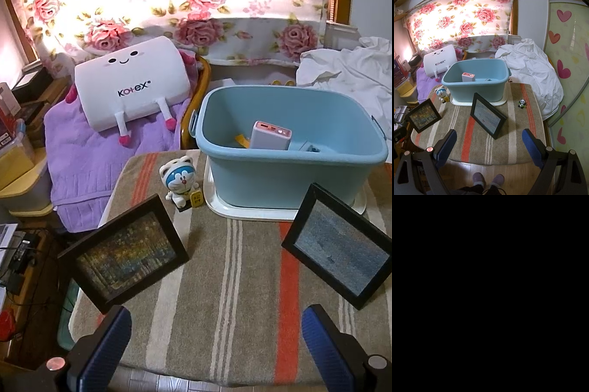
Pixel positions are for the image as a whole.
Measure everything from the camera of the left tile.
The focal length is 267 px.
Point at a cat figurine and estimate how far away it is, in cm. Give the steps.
Position in the image: (181, 186)
Endpoints: (166, 188), (196, 180)
Apparent span = √((196 - 166)² + (188 - 180)²) = 31 px
Actual span ≈ 5.6 cm
Distance from the camera = focal length · actual span / apparent span = 267 · 5.6 / 31 = 48.2 cm
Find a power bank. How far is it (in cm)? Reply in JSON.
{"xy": [271, 136], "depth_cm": 44.9}
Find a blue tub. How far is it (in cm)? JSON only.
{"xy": [288, 180], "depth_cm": 42.6}
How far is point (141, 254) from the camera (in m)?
0.419
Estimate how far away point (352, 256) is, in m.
0.374
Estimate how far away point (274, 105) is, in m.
0.542
